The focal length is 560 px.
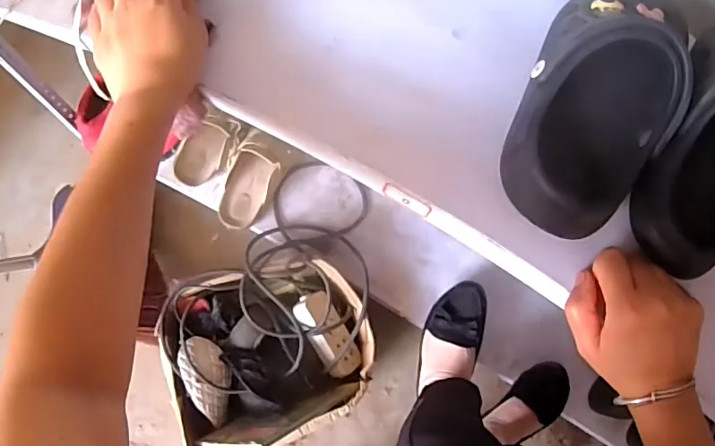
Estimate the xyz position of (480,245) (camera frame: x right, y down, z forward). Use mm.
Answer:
(85, 14, 382)

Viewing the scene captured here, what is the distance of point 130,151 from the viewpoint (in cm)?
31.0

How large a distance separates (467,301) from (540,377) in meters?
0.170

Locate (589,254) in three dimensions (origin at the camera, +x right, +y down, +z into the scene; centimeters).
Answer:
(16.5, 1.5, 37.2)

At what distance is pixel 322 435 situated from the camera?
0.987 meters

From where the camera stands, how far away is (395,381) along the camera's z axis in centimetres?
103.7

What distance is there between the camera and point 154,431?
948 mm

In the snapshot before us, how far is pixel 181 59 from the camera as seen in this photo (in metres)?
0.355

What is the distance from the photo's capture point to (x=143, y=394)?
3.146 ft

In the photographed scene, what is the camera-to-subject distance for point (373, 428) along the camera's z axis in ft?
3.247

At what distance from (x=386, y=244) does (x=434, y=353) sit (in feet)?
0.631

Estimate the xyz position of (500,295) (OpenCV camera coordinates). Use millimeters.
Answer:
(228, 108, 856)

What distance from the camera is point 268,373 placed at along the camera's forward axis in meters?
0.776

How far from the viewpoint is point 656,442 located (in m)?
0.319
